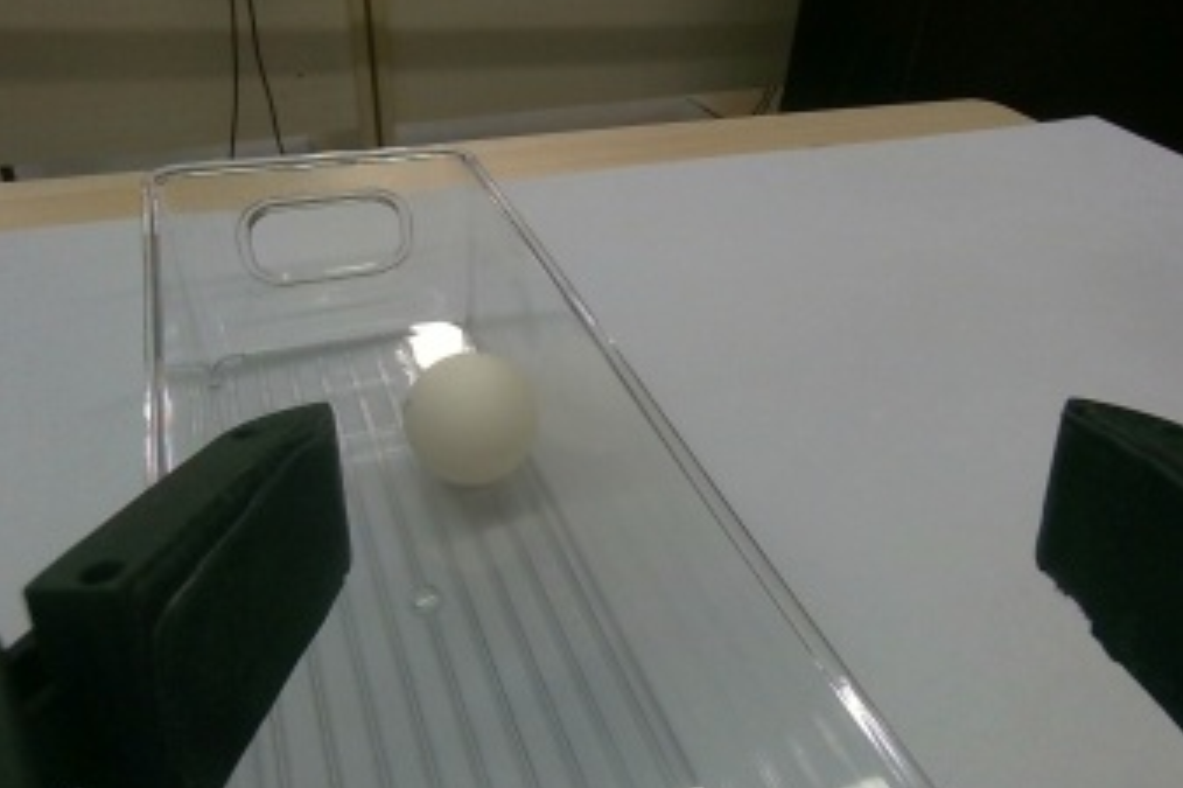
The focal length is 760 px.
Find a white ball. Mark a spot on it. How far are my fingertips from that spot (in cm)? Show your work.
Where the fingertips would meet: at (681, 436), depth ≈ 11.4 cm
White ball: at (470, 401), depth ≈ 23.1 cm
Forward = object depth − fingertip depth = 23.1 − 11.4 = 11.7 cm
Right of the fingertips ≈ -5.4 cm
Down from the fingertips ≈ -0.3 cm
Total distance = √(forward² + right² + down²) = √(11.7² + (-5.4)² + (-0.3)²) = 12.9 cm
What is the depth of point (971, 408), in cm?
30.3
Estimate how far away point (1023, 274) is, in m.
0.39
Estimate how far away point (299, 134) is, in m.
1.42
